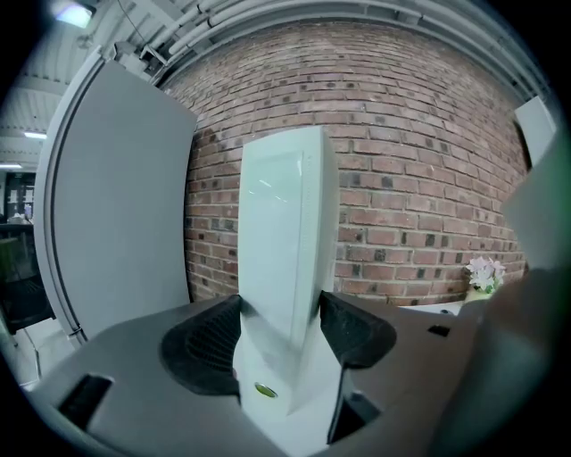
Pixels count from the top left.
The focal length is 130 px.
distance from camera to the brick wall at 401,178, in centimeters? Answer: Around 34.4 cm.
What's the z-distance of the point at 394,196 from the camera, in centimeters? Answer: 35.6 cm.
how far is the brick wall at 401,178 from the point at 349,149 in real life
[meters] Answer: 0.202 m or so.
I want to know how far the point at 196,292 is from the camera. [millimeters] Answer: It's roughly 628 mm from the lens.
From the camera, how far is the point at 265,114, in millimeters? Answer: The camera is 461 mm from the point at 265,114.
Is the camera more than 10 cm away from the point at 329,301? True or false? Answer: False.
